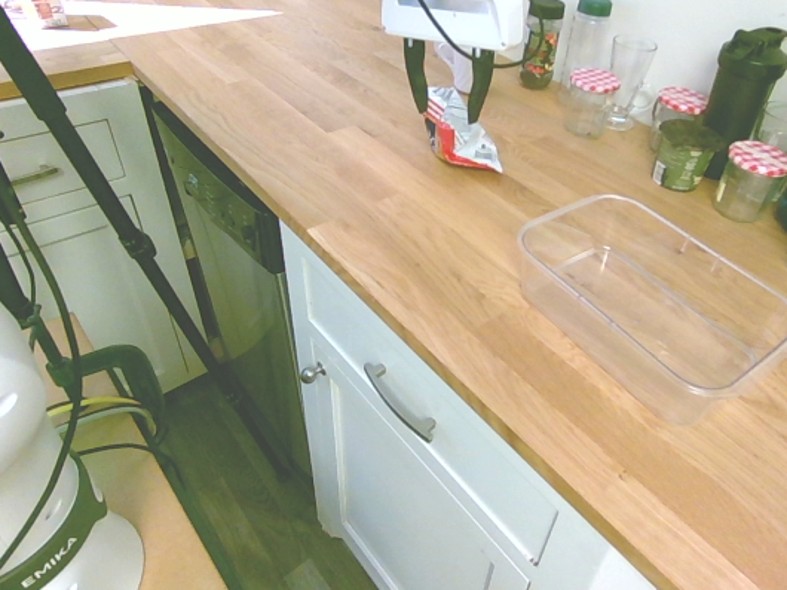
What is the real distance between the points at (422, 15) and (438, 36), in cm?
3.4
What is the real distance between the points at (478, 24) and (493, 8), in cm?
2.9
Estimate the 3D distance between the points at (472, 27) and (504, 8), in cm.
5.1
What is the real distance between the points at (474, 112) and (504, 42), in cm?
10.3
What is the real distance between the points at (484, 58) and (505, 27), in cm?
5.6
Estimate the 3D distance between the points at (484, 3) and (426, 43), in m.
0.122
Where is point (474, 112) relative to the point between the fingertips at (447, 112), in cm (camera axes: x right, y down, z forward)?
3.6, 0.7, -3.5
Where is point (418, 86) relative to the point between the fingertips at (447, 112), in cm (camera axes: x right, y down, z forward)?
-4.0, -3.4, 0.1
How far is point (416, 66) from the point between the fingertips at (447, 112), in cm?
7.2
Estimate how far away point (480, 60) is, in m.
0.705
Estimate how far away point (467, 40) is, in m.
0.699
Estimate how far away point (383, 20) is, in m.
0.762
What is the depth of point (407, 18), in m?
0.739
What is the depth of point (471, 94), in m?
0.731
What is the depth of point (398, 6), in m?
0.741
